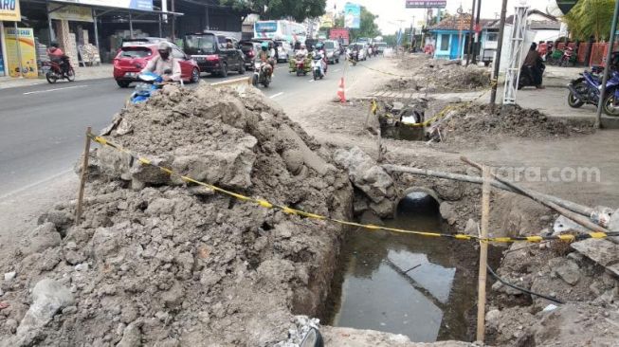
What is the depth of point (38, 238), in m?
4.070
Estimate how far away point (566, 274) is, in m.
4.332
